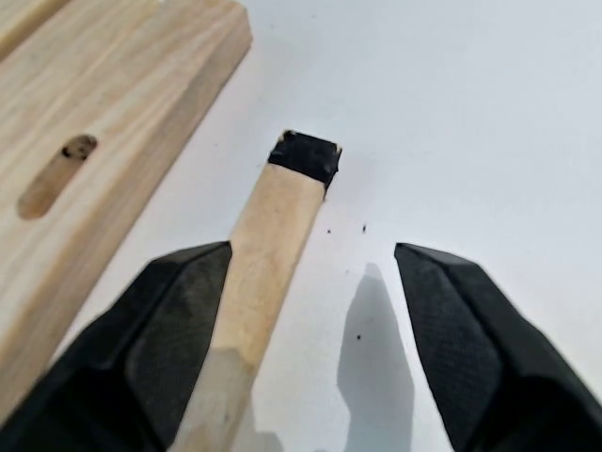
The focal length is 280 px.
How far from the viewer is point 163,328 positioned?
0.060 metres

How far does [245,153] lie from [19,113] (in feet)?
0.339

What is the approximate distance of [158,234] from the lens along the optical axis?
12.5cm

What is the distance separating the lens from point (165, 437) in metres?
0.061

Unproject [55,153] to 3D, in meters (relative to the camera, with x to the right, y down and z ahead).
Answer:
(-0.105, -0.037, 0.120)

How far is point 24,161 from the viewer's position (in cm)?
11.7

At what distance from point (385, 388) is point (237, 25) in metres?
0.192

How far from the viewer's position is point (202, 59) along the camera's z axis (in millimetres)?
145

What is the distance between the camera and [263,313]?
0.102 m

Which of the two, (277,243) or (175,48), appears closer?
(277,243)

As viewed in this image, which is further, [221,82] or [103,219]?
[221,82]

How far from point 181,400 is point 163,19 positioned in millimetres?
189

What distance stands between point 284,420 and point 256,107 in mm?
145

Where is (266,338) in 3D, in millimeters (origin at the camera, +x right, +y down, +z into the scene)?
(-13, 34, 102)

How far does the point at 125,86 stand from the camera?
136 millimetres

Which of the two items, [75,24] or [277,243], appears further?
[75,24]

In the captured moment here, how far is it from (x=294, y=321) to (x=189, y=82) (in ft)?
0.406

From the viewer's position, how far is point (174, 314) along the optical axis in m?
0.064

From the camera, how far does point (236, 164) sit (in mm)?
140

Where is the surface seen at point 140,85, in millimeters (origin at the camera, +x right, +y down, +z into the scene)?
(-79, -75, 137)

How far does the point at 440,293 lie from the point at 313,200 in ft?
0.216
